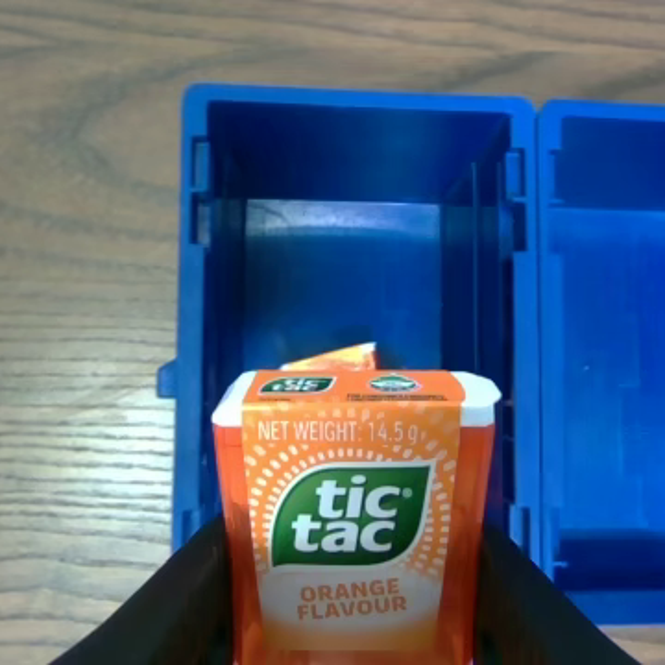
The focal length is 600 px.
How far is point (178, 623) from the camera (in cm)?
6.8
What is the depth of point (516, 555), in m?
0.080
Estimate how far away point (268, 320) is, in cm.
23.8
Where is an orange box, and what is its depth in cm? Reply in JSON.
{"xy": [351, 449], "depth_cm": 7.9}
